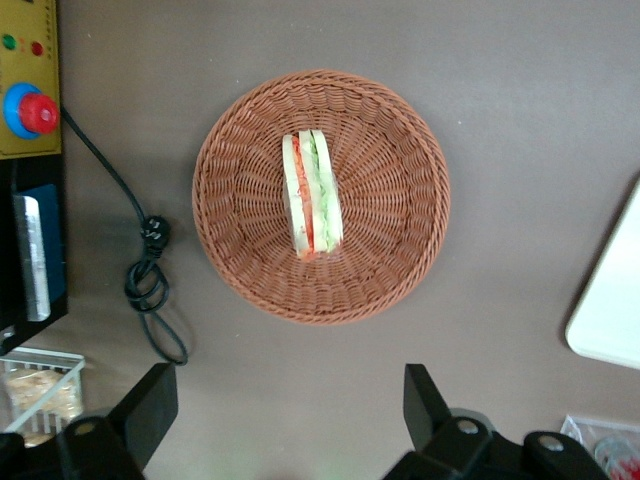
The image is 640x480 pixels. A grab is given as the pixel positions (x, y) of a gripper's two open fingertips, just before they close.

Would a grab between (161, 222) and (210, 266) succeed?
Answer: No

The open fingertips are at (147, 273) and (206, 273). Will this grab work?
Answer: No

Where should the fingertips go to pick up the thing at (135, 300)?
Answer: [[123, 265], [173, 306]]

